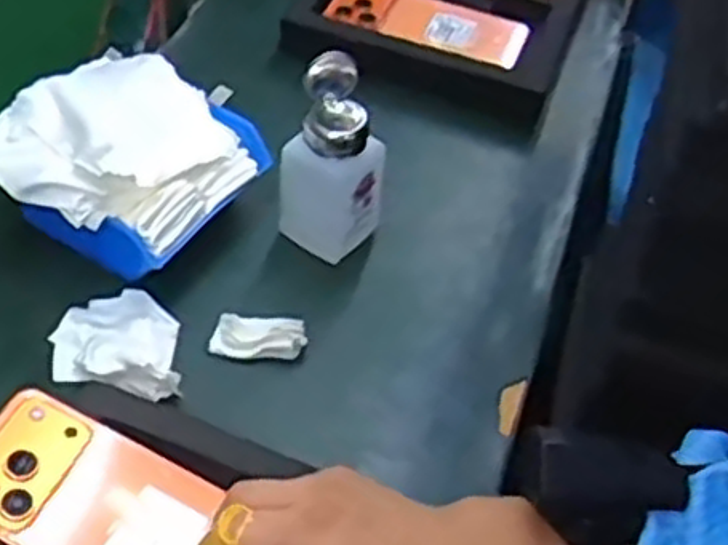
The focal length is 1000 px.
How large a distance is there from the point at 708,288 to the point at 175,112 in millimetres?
345

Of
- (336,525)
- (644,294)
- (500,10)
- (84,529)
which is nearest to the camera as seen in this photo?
(336,525)

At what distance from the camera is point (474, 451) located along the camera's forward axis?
0.592 m

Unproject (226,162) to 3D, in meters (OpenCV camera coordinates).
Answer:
(-0.090, -0.072, 0.650)

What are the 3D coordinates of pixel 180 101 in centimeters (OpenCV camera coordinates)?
(-12.2, -11.3, 65.9)

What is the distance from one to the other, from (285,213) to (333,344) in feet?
0.312

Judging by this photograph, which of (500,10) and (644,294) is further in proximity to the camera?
(500,10)

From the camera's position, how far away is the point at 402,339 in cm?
64.6

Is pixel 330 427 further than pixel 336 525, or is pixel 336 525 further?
pixel 330 427

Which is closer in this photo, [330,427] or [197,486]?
[197,486]

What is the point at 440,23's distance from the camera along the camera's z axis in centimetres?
85.4

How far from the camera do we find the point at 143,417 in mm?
545

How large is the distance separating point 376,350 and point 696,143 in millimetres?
242

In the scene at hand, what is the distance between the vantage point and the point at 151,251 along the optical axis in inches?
23.85

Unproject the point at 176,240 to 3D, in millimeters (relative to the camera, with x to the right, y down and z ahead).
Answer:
(-116, -20, 618)

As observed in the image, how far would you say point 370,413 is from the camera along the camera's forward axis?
0.606m

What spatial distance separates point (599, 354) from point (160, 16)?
43.8 cm

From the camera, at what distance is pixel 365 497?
1.495 ft

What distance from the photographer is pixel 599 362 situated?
2.073 feet

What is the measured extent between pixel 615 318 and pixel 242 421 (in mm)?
230

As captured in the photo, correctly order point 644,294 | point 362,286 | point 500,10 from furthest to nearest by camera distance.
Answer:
point 500,10 → point 362,286 → point 644,294

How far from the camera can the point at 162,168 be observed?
61.1cm

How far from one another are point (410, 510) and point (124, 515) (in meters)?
0.149
